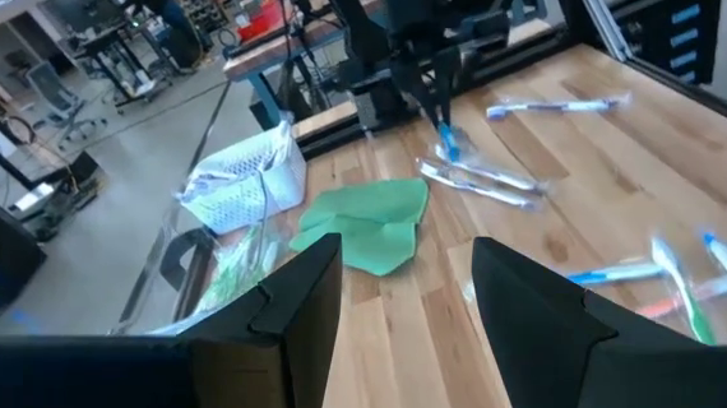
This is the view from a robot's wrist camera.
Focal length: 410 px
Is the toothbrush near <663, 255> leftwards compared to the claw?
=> no
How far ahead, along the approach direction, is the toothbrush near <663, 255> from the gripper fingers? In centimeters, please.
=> The toothbrush near <663, 255> is 22.5 cm ahead.
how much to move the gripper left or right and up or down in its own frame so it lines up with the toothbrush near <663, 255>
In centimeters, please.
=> Shift 24.8 cm right and 12.3 cm down.
